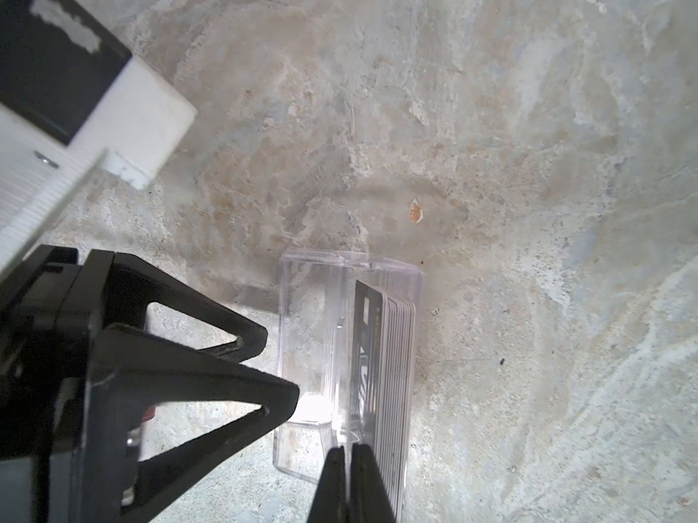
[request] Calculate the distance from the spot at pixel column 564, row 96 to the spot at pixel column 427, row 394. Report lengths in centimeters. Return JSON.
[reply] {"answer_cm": 17.0}
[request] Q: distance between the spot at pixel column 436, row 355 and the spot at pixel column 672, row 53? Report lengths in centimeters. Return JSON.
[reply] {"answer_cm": 18.4}
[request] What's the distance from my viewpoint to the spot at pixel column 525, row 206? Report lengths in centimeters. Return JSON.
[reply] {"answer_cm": 18.2}
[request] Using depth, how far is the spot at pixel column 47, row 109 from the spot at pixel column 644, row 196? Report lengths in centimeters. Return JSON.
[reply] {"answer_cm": 25.3}
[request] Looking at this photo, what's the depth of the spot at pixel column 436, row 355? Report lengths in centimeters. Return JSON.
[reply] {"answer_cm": 19.4}
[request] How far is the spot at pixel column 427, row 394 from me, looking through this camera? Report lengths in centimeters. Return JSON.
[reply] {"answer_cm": 19.5}
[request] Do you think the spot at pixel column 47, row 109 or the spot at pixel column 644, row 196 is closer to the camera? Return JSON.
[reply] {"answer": "spot at pixel column 47, row 109"}
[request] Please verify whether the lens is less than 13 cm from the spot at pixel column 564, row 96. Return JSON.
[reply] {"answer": false}
